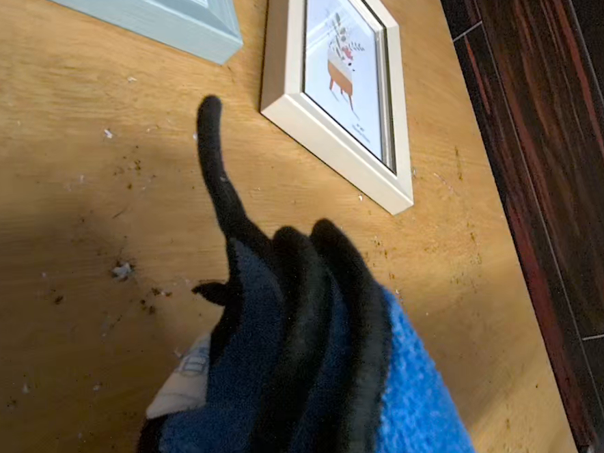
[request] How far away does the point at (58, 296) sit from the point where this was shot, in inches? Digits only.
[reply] 7
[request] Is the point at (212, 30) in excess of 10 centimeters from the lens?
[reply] yes
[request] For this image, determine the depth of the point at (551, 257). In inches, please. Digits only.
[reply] 25
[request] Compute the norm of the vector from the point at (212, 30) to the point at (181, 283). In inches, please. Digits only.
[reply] 5
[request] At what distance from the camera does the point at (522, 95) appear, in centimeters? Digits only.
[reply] 64
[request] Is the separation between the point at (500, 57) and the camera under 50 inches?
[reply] yes
